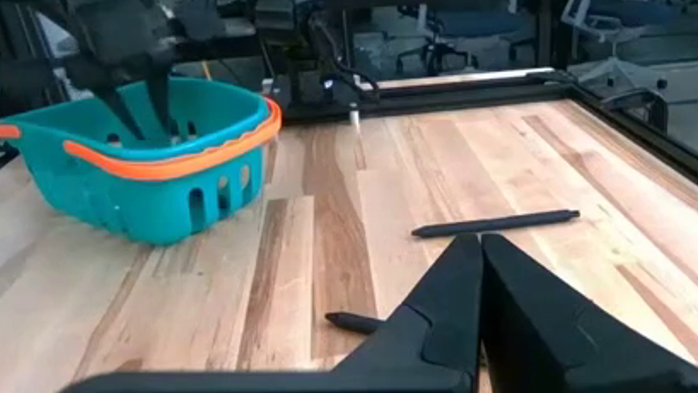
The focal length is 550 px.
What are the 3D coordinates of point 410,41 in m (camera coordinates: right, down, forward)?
(0.393, -0.981, 3.451)

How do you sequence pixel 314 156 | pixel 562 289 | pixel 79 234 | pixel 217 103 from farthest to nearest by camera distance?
1. pixel 314 156
2. pixel 217 103
3. pixel 79 234
4. pixel 562 289

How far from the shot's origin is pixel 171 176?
430 mm

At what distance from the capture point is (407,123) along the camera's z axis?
2.430ft

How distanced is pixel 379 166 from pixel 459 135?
0.130 meters

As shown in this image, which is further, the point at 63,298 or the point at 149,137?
the point at 149,137

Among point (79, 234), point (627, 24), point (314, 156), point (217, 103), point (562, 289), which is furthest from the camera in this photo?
point (627, 24)

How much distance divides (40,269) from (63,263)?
0.054ft

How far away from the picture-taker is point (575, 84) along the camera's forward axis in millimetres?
803

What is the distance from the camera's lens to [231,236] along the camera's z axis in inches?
19.84

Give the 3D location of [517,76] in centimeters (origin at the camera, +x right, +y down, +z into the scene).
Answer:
(28.1, -20.0, 88.5)

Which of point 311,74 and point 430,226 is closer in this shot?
point 430,226

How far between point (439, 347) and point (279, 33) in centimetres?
66.0

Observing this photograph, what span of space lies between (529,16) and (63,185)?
3.025 meters

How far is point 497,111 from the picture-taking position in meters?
0.758

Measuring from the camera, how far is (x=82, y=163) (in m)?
0.472

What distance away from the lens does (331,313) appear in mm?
386

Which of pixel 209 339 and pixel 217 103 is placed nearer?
pixel 209 339

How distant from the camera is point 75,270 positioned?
0.478 metres

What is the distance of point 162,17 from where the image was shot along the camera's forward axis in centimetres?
47.4

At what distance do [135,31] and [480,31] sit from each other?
2.847 metres

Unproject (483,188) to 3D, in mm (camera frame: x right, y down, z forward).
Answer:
(136, -8, 548)

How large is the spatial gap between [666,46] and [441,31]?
2.093 metres
